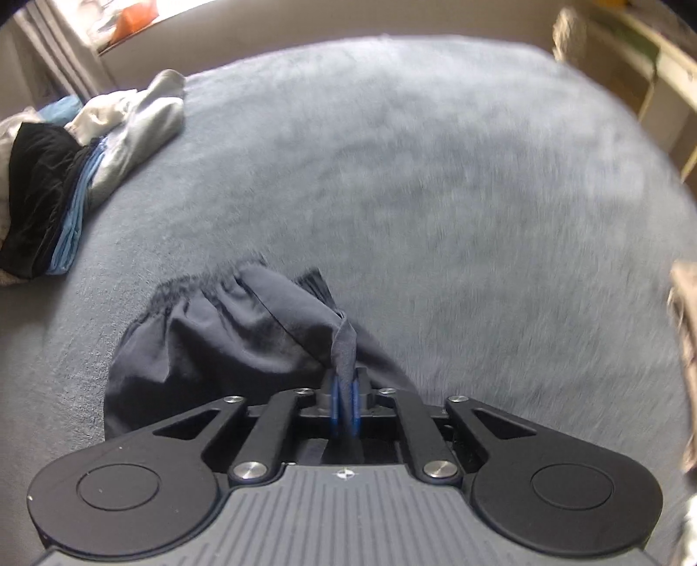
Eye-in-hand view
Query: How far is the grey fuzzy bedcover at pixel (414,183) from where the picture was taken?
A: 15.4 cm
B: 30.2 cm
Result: B: 30.2 cm
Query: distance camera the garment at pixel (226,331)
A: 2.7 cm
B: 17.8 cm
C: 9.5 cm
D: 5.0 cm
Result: B: 17.8 cm
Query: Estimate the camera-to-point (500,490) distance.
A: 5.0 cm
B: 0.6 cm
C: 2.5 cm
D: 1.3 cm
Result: A: 5.0 cm
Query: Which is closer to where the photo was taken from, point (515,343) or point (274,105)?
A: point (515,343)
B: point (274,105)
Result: A: point (515,343)
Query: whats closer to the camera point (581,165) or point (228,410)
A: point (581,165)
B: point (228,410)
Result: B: point (228,410)
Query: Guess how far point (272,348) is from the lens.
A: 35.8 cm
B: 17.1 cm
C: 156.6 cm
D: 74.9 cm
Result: B: 17.1 cm
